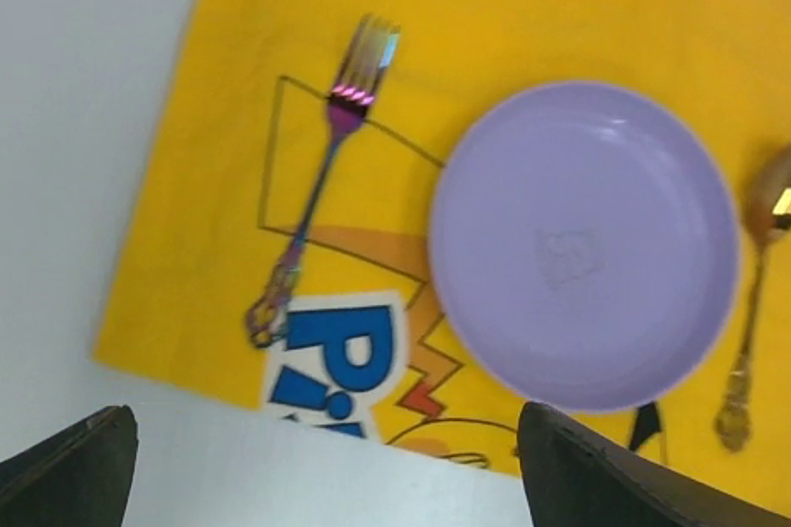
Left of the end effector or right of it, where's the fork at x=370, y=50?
Right.
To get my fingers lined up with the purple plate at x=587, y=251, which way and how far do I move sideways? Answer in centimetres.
Right 16.4 cm.
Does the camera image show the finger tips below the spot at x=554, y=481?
No.
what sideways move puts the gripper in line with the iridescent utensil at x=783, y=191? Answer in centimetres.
Right 29.1 cm.
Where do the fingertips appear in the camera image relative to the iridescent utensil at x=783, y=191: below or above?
Below.
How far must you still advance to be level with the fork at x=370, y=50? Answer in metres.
0.303 m.
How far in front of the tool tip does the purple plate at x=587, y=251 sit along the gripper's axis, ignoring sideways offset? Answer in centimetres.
23.0 cm.
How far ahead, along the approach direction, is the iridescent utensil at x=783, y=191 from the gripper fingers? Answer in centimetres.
26.2 cm.
